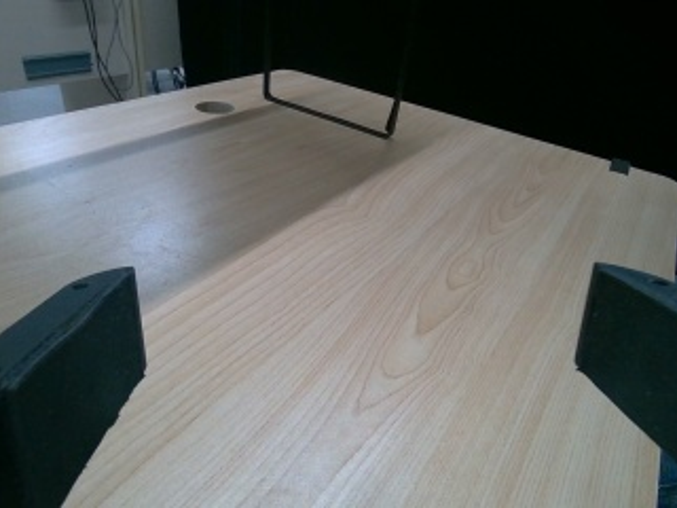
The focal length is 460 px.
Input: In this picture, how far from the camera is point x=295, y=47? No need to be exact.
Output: I'd say 58 in.
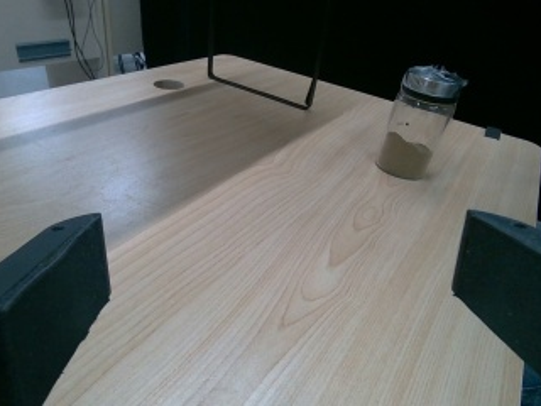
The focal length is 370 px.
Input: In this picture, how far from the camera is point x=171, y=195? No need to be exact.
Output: I'd say 14 in.
